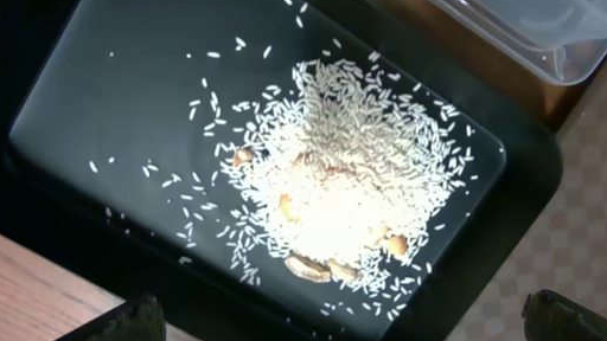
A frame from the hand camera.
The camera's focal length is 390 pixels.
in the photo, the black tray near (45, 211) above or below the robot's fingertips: above
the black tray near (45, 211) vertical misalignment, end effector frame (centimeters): 3.5 down
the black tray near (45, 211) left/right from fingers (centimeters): 16.0 to the left
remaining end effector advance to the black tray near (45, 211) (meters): 0.106
